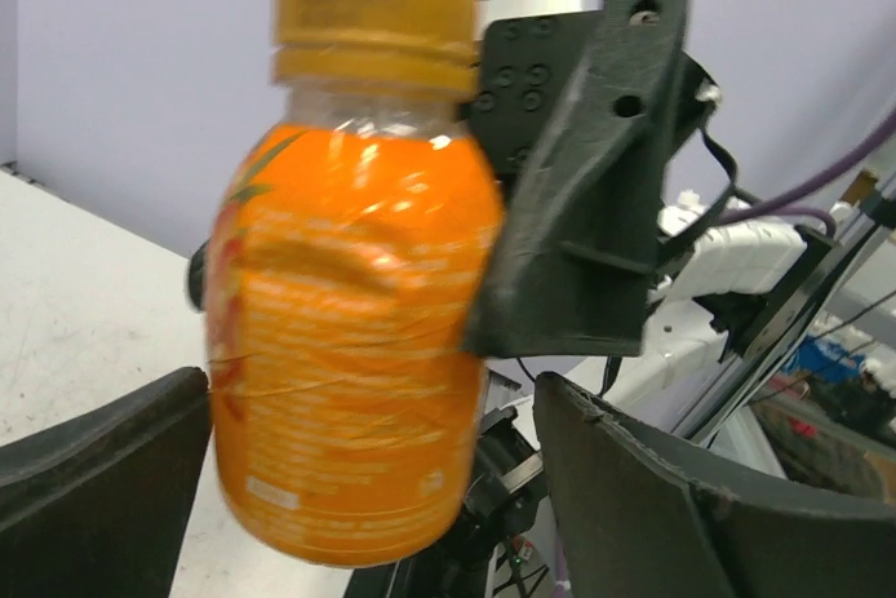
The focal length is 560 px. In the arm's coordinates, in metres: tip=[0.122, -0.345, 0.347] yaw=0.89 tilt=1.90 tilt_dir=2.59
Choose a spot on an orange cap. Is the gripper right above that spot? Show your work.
Orange cap: at (377, 41)
Spot straight below the gripper: (369, 380)
Gap right in the image ≈ -0.026 m
Gap up in the image ≈ -0.014 m (measured in the arm's xy plane; from this camera angle, the point appears above the landing spot)
Image right, in the arm's axes = (cos(yaw), sin(yaw)) = (cos(0.89), sin(0.89)) = (0.629, 0.777)
Image up, in the arm's axes = (-sin(yaw), cos(yaw)) = (-0.777, 0.629)
Move = gap right × image right + gap up × image up = -0.026 × (0.629, 0.777) + (-0.014) × (-0.777, 0.629) = (-0.005, -0.029) m
Goal = tip + move = (0.122, -0.345) + (-0.005, -0.029) = (0.117, -0.374) m
Distance to move = √((-0.005)² + (-0.029)²) = 0.029 m
Lined up (within 0.02 m)? 0.029 ≥ 0.02, so no
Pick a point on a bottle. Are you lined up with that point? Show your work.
Bottle: at (358, 218)
Spot straight below the gripper: (369, 380)
Gap right in the image ≈ -0.019 m
Gap up in the image ≈ -0.029 m (measured in the arm's xy plane; from this camera angle, the point appears above the landing spot)
Image right, in the arm's axes = (cos(yaw), sin(yaw)) = (cos(0.89), sin(0.89)) = (0.629, 0.777)
Image up, in the arm's axes = (-sin(yaw), cos(yaw)) = (-0.777, 0.629)
Move = gap right × image right + gap up × image up = -0.019 × (0.629, 0.777) + (-0.029) × (-0.777, 0.629) = (0.011, -0.033) m
Goal = tip + move = (0.122, -0.345) + (0.011, -0.033) = (0.133, -0.378) m
Distance to move = √(0.011² + (-0.033)²) = 0.035 m
Lined up (within 0.02 m)? 0.035 ≥ 0.02, so no
